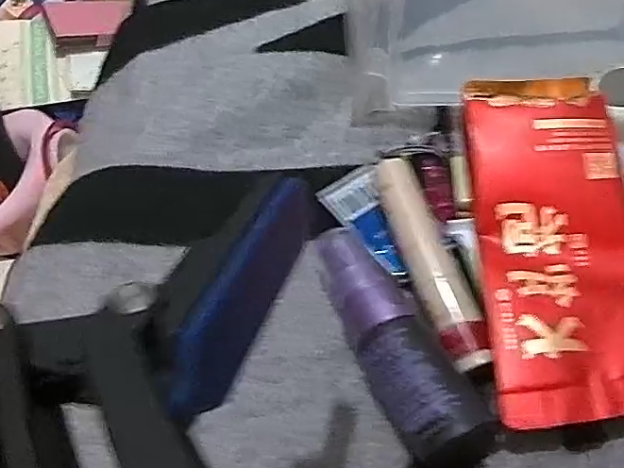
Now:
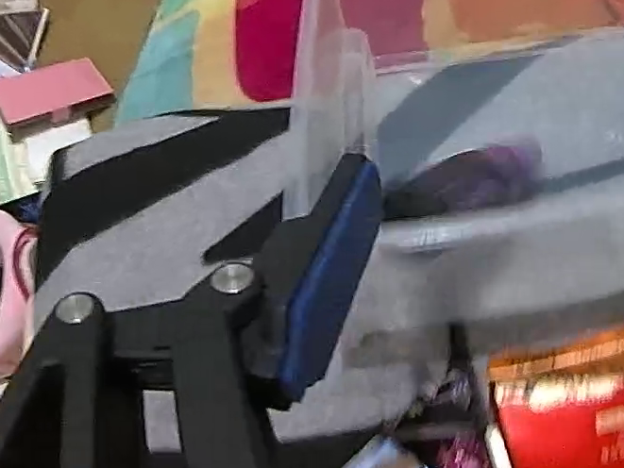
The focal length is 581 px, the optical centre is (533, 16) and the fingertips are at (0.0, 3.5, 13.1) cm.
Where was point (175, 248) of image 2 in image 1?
[233, 47]
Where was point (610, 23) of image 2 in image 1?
out of view
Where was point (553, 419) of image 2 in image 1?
[502, 115]
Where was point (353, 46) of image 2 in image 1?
out of view
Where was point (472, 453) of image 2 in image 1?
[439, 176]
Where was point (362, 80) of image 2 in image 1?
out of view
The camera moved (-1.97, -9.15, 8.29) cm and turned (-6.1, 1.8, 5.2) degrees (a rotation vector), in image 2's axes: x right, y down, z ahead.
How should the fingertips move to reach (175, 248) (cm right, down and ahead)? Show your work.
Same point in image 1: (233, 47)
Lens distortion: too large to triangulate
Depth by eye ≈ 18.8 cm
Right of the camera ≈ -14.5 cm
Down from the camera ≈ 9.4 cm
Offset = (right, down, depth) - fingertips = (-14.5, 9.4, 18.8) - (0.0, 3.5, 13.1) = (-14.5, 5.9, 5.7) cm
Would the fingertips close on that exact spot? no
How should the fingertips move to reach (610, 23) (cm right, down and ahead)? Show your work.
Same point in image 1: out of view, so can't triangulate
Depth by eye ≈ 31.3 cm
Right of the camera = (x - centre x) · depth / focal length = (610 - 533) · 31.3 / 581 = 4.1 cm
Down from the camera = (y - centre y) · depth / focal length = (23 - 16) · 31.3 / 581 = 0.4 cm
Offset = (right, down, depth) - fingertips = (4.1, 0.4, 31.3) - (0.0, 3.5, 13.1) = (4.1, -3.1, 18.2) cm
Would the fingertips close on that exact spot? no
